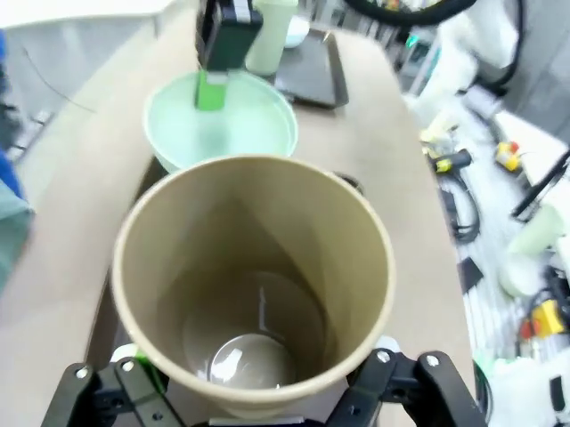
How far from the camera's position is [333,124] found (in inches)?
21.83

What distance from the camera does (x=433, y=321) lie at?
0.37 meters

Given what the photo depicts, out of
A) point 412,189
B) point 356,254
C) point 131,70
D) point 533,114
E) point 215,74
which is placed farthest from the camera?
point 533,114

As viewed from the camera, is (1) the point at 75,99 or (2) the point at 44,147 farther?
(1) the point at 75,99

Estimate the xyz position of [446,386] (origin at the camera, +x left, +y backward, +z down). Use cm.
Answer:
(-5.0, -7.8, 5.0)

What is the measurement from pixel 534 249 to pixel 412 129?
0.41 metres

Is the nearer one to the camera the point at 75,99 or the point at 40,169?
the point at 40,169

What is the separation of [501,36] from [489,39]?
0.04m

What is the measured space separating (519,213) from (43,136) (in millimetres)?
2305

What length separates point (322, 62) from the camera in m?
0.69

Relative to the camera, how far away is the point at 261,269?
0.566ft

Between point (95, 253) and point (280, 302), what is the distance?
10.62 inches

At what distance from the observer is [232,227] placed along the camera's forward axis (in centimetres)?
15.0

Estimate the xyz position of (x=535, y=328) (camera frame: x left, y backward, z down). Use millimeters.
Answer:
(-546, -502, 231)

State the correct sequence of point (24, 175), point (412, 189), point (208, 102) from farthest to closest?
point (24, 175) → point (412, 189) → point (208, 102)

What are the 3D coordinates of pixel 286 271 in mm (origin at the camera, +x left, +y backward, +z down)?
(-4, -168, 27)

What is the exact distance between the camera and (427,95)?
2.707ft

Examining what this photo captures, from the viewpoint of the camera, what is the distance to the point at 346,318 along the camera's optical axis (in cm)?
12.9

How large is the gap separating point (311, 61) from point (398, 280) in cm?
53.0

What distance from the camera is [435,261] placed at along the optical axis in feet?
1.39

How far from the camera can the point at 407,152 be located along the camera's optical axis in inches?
21.73

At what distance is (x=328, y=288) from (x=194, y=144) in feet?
0.55

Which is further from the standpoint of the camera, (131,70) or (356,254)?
(131,70)
